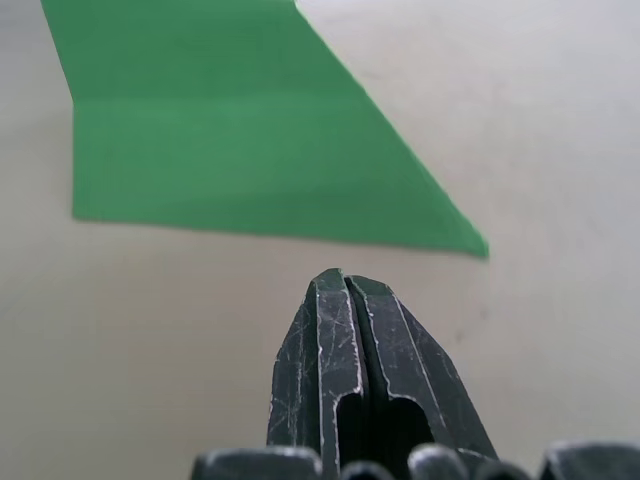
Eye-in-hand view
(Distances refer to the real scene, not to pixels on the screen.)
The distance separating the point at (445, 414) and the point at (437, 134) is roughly 12.4 cm.
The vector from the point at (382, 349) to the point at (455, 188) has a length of 9.6 cm.
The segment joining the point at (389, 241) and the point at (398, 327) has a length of 7.0 cm.
